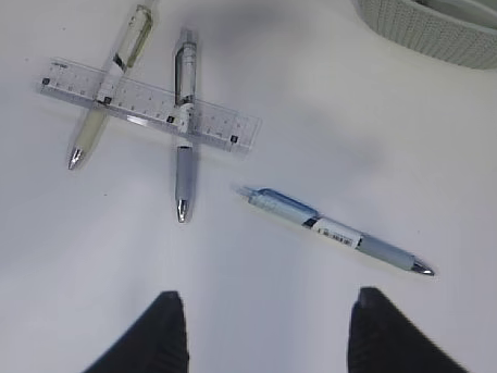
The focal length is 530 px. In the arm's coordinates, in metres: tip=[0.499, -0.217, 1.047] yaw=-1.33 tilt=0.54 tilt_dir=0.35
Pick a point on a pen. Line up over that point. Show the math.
Pen: pixel (268, 199)
Where the gripper would land: (281, 266)
Offset right in the picture ≈ -0.009 m
Offset up in the picture ≈ 0.048 m
Picture right, in the arm's axes = (cos(yaw), sin(yaw)) = (cos(-1.33), sin(-1.33)) = (0.238, -0.971)
Picture up, in the arm's axes = (-sin(yaw), cos(yaw)) = (0.971, 0.238)
Move = offset right * picture right + offset up * picture up = -0.009 * (0.238, -0.971) + 0.048 * (0.971, 0.238) = (0.044, 0.020) m
New position = tip + move = (0.499, -0.217) + (0.044, 0.020) = (0.543, -0.197) m
Distance to move = sqrt(0.044^2 + 0.020^2) = 0.048 m
Already lined up (within 0.02 m)? 0.048 >= 0.02, so no
